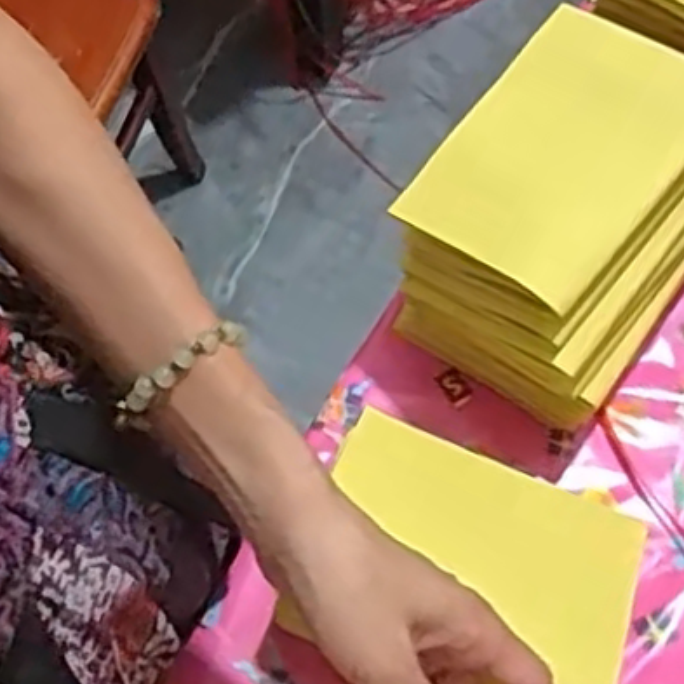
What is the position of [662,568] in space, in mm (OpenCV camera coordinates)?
(179, 126, 594)

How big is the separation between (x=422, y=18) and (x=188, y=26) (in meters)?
0.365

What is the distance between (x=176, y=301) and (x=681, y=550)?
350mm

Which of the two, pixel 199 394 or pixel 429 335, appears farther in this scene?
pixel 429 335

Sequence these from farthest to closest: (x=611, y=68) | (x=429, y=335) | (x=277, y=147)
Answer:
(x=277, y=147), (x=429, y=335), (x=611, y=68)

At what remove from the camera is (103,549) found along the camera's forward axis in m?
0.422

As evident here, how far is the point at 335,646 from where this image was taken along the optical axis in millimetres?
384

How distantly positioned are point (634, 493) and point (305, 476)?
0.920 ft

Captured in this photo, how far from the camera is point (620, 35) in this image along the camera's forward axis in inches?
21.48

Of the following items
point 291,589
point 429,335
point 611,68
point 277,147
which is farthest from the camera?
point 277,147

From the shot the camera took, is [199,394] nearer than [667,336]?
Yes

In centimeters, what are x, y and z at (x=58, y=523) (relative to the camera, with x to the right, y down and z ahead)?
(-11.1, 7.1, 40.5)

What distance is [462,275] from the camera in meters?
0.539

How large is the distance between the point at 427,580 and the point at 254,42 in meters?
1.282

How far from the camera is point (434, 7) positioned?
158.6cm

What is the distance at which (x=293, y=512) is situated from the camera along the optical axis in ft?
1.290

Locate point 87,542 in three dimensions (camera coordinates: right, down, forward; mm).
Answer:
(-102, 80, 415)

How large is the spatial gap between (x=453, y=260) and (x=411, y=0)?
1167 mm

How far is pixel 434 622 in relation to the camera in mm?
397

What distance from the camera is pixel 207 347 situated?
0.393 metres

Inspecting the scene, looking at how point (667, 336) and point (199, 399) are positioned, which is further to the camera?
point (667, 336)

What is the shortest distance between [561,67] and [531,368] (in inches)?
6.31

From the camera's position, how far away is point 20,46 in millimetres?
393
